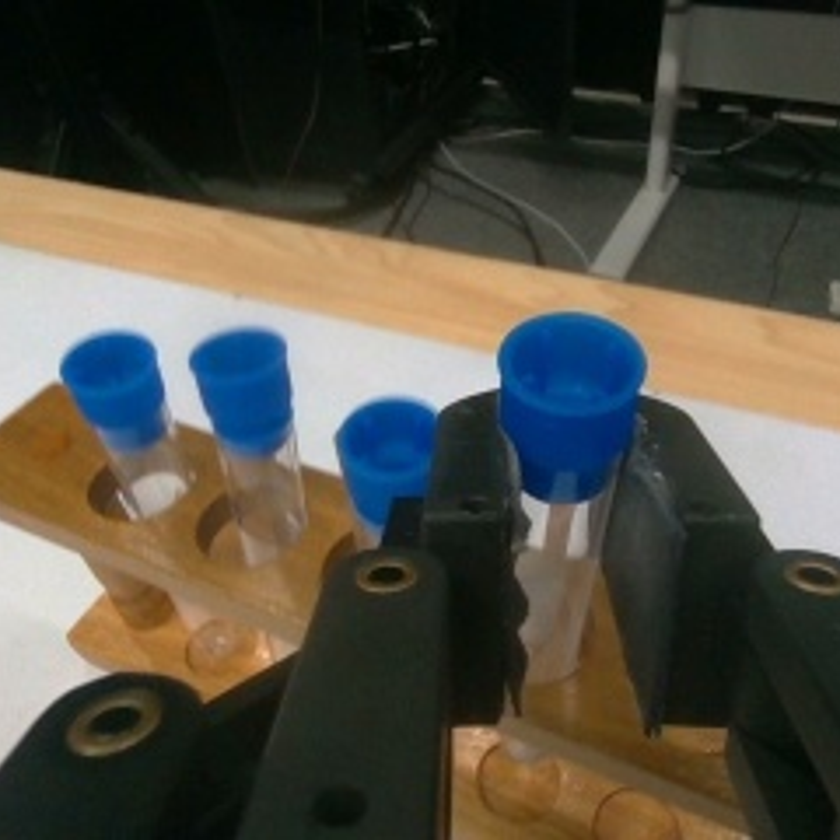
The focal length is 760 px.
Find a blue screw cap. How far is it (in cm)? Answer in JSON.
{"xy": [110, 365], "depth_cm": 13.9}
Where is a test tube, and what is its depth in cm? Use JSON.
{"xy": [239, 362], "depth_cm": 13.3}
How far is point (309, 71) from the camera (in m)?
1.421
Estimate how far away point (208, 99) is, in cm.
145.9
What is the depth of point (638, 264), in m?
1.496
